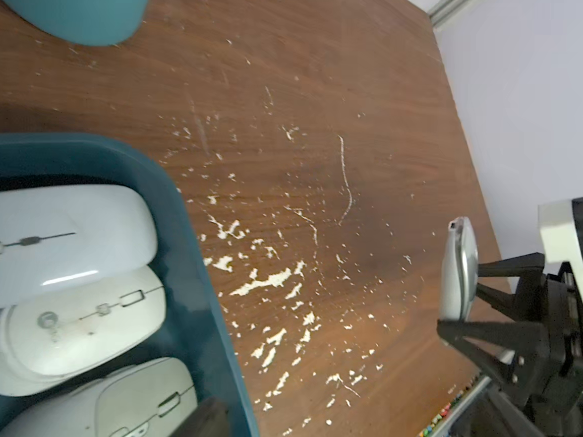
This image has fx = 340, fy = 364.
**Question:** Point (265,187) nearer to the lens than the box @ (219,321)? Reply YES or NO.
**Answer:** NO.

